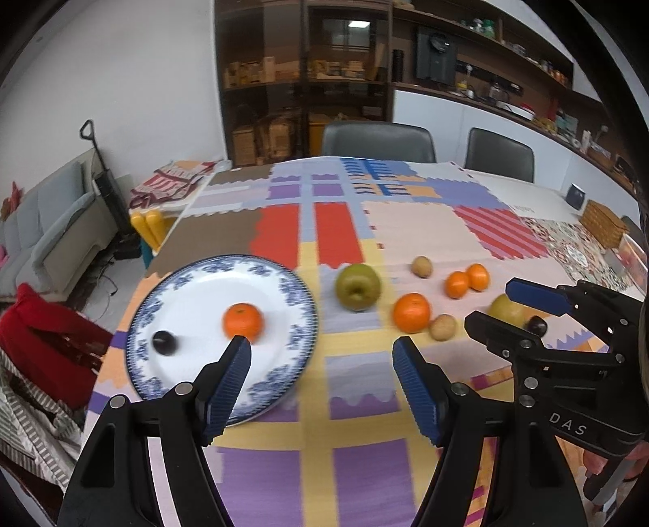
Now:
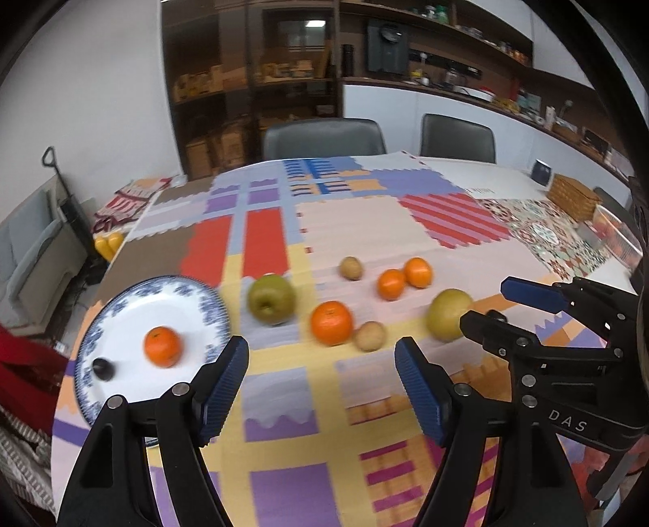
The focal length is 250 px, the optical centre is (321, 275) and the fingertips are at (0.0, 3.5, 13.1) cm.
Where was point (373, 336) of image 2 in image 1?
[446, 328]
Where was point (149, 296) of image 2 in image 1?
[219, 273]
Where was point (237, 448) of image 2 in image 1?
[322, 426]
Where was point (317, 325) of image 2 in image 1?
[401, 313]
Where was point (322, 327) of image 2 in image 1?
[406, 315]
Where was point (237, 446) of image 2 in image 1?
[321, 424]
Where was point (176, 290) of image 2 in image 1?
[251, 269]
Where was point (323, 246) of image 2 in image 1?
[392, 243]
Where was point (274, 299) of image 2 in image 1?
[365, 286]
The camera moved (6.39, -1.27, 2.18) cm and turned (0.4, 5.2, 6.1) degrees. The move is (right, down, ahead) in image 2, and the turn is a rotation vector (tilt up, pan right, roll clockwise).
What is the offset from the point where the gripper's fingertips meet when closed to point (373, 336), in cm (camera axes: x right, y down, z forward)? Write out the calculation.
Match in image 1: (446, 328)
Lens distortion: too large to triangulate
Depth by eye ≈ 20.9 cm
Right of the camera ≈ 4.5 cm
Down from the camera ≈ 5.3 cm
From the fingertips = (right, down, depth) − fingertips = (4.5, 5.3, 20.9) − (0.0, 3.5, 13.1) = (4.5, 1.8, 7.8) cm
Is that point where the fingertips would close? no
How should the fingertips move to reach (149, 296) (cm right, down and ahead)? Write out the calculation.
Match in image 1: (219, 273)
Lens distortion: too large to triangulate
Depth by eye ≈ 26.3 cm
Right of the camera ≈ -22.0 cm
Down from the camera ≈ 2.6 cm
From the fingertips = (right, down, depth) − fingertips = (-22.0, 2.6, 26.3) − (0.0, 3.5, 13.1) = (-22.0, -0.9, 13.2) cm
Is that point where the fingertips would close? no
